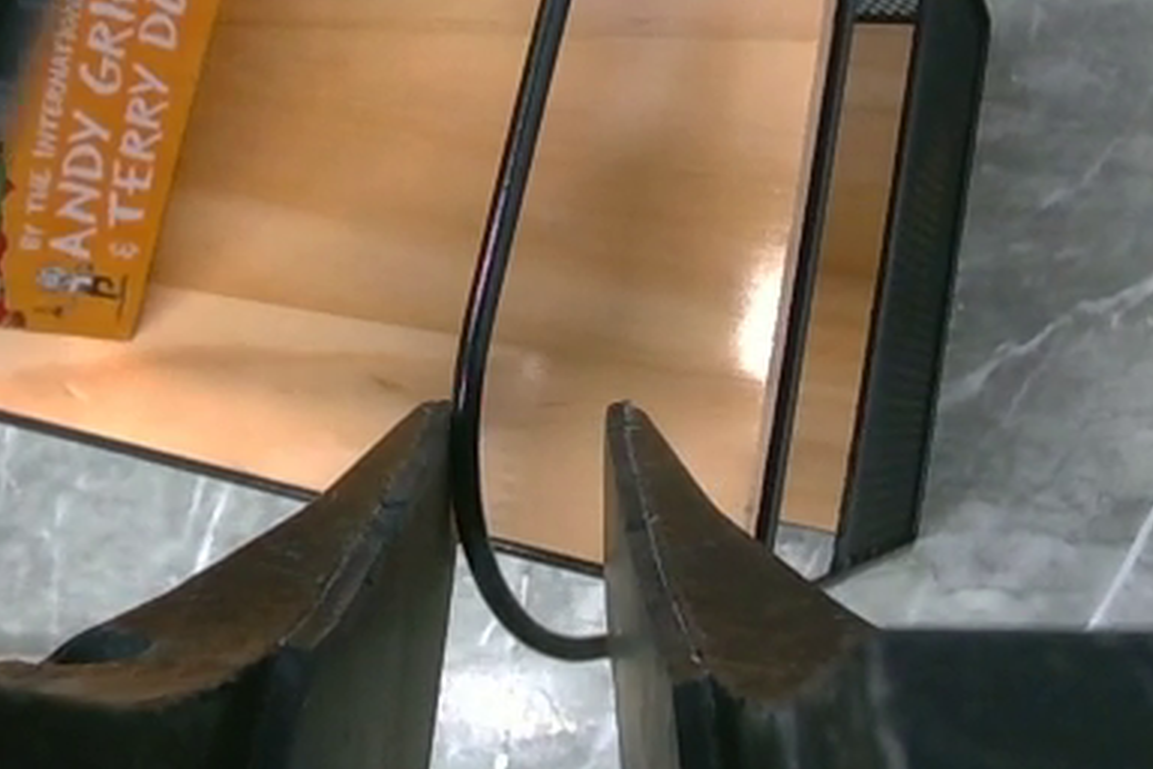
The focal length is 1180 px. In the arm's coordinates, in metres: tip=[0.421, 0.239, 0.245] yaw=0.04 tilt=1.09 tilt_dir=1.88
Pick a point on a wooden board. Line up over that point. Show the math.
Wooden board: at (355, 100)
Going straight down, the gripper lands at: (903, 456)
Gap right in the picture: about -0.074 m
Gap up in the picture: about 0.071 m
Picture right, in the arm's axes = (cos(yaw), sin(yaw)) = (cos(0.04), sin(0.04)) = (0.999, 0.040)
Picture up, in the arm's axes = (-sin(yaw), cos(yaw)) = (-0.040, 0.999)
Move = gap right * picture right + gap up * picture up = -0.074 * (0.999, 0.040) + 0.071 * (-0.040, 0.999) = (-0.077, 0.068) m
Target = tip + move = (0.421, 0.239) + (-0.077, 0.068) = (0.344, 0.307) m
Length of the move = sqrt((-0.077)^2 + 0.068^2) = 0.103 m
Lined up already (within 0.02 m)? 0.103 >= 0.02, so no
